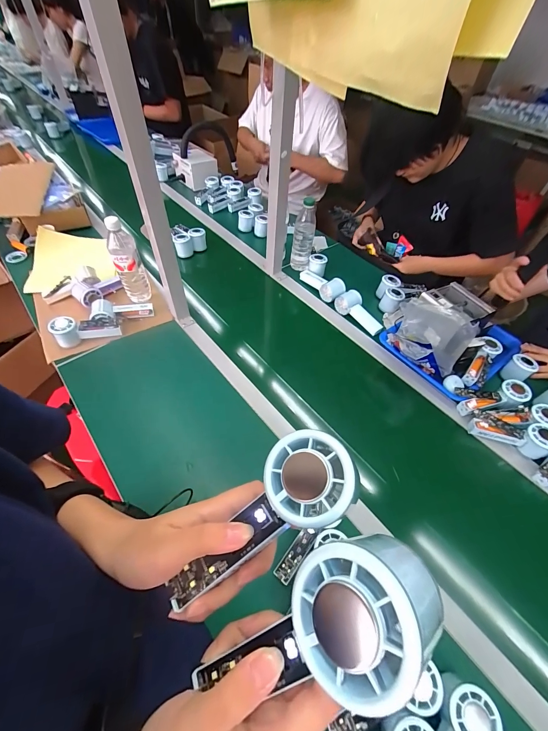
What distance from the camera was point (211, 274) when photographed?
105.5cm

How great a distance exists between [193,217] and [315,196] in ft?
2.543

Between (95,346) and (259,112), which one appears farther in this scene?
(259,112)

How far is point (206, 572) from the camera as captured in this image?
0.657 ft

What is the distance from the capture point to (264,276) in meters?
0.984

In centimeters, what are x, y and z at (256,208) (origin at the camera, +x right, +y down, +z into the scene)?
(-6.4, -58.5, 110.8)

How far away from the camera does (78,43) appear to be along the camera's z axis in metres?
1.819

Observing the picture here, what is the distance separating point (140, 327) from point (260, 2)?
2.105 feet

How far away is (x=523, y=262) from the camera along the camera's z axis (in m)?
0.654

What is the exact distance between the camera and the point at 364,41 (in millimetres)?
375

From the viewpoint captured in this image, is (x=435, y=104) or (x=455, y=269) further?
(x=455, y=269)

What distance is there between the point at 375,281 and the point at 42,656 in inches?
38.44

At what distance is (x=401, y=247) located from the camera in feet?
3.496

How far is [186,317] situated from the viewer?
2.636 ft

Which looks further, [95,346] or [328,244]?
[328,244]

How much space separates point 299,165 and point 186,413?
4.002 ft

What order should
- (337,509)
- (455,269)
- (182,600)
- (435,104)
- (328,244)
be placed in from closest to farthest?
1. (337,509)
2. (182,600)
3. (435,104)
4. (455,269)
5. (328,244)

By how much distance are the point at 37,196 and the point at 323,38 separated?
1.213 meters

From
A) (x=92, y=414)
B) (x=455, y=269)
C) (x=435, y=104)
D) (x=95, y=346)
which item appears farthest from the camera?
(x=455, y=269)

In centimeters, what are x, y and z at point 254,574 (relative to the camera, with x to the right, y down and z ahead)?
(-1.4, 14.4, 20.5)

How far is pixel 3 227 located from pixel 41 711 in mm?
1383

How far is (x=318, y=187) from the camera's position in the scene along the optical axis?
1.518m

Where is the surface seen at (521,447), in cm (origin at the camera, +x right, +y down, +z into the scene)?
(51.5, 17.0, 62.1)
